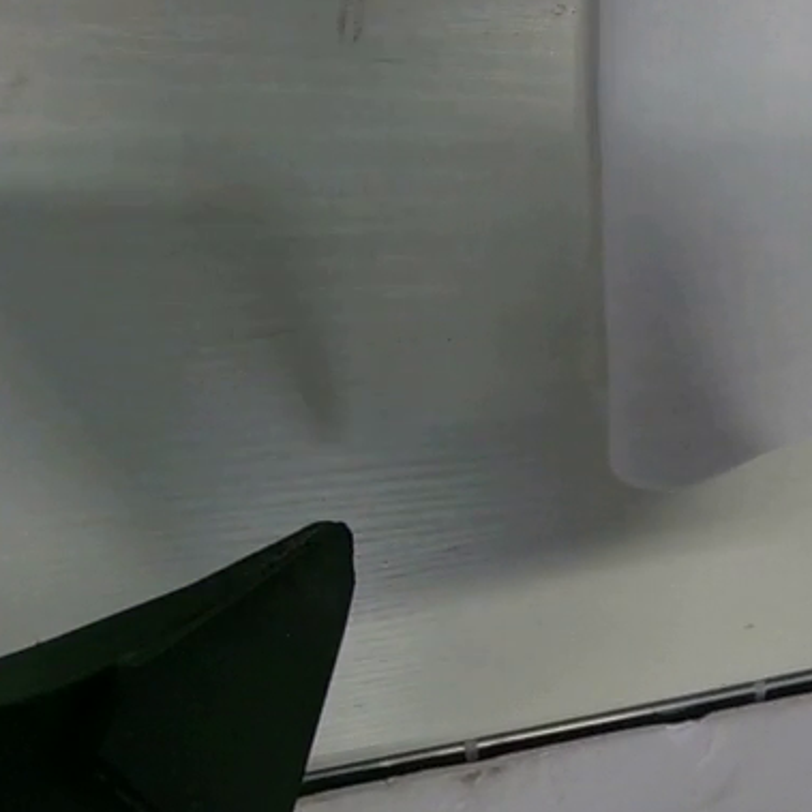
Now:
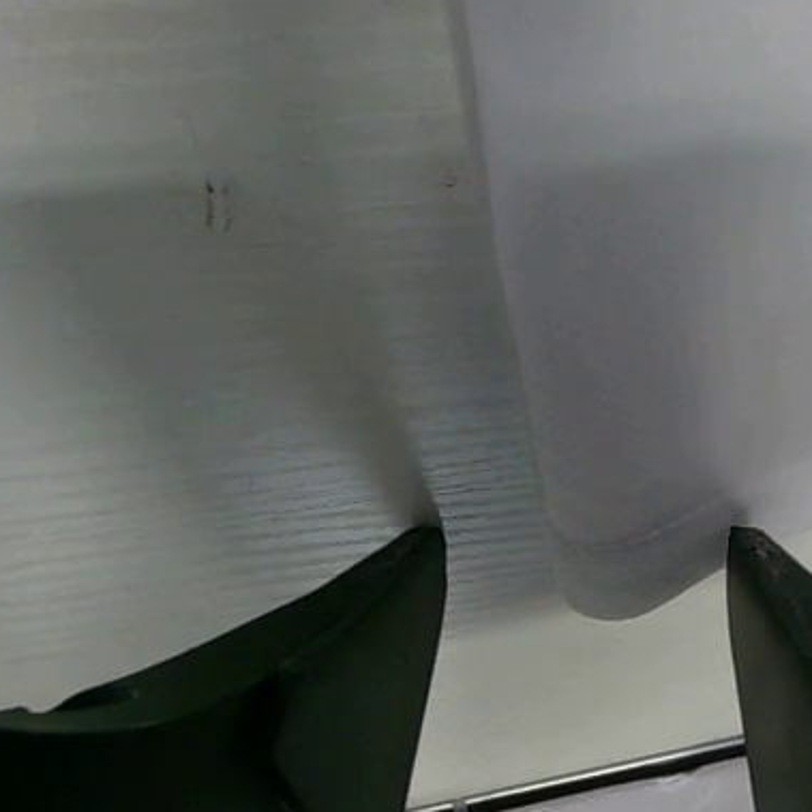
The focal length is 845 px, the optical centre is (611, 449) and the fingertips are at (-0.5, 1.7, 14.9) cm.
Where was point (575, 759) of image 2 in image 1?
[588, 703]
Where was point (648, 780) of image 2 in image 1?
[656, 727]
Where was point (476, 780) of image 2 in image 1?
[492, 716]
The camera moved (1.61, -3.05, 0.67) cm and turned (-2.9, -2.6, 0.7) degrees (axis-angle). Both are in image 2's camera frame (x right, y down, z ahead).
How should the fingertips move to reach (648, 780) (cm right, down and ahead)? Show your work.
Match in image 1: (656, 727)
Lens distortion: small
With the camera's turn undone = (656, 727) rotated by (2.9, 2.6, -0.7) degrees = (697, 680)
Shift in y = 680 - 780 = -100 px
Pixels from centre = 680 - 449 = 231 px
Depth = (focal length × move down - pixels from centre × move ahead) / shift = (845 × (-3.05) - 231 × 0.67) / (-100) = (-2577.25 - 154.77) / (-100) = -2732.02 / (-100) = 27.3 cm
Right of the camera = (x - centre x) × depth / focal length = (648 - 611) × 27.3 / 845 = 1.2 cm
Down from the camera = (y - centre y) × depth / focal length = (780 - 449) × 27.3 / 845 = 10.7 cm
Offset = (right, down, depth) - fingertips = (1.2, 10.7, 27.3) - (-0.5, 1.7, 14.9) = (1.7, 9.0, 12.4) cm
Between the fingers? no
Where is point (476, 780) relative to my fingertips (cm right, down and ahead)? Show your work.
Match in image 1: (492, 716)
Lens distortion: small
With the camera's turn undone = (492, 716) rotated by (2.9, 2.6, -0.7) degrees = (535, 670)
Shift in y = 670 - 780 = -110 px
Pixels from centre = 670 - 449 = 221 px
Depth = (focal length × move down - pixels from centre × move ahead) / shift = (845 × (-3.05) - 221 × 0.67) / (-110) = (-2577.25 - 148.07) / (-110) = -2725.32 / (-110) = 24.8 cm
Right of the camera = (x - centre x) × depth / focal length = (476 - 611) × 24.8 / 845 = -4.0 cm
Down from the camera = (y - centre y) × depth / focal length = (780 - 449) × 24.8 / 845 = 9.7 cm
Offset = (right, down, depth) - fingertips = (-4.0, 9.7, 24.8) - (-0.5, 1.7, 14.9) = (-3.5, 8.0, 9.9) cm
Between the fingers? no
